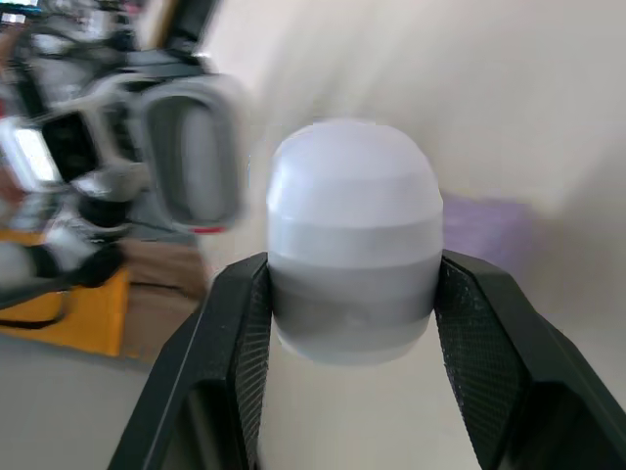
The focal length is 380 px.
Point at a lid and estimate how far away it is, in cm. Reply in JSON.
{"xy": [352, 255], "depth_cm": 8.0}
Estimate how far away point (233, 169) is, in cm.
15.5
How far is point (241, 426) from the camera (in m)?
0.061
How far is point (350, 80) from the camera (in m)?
0.302
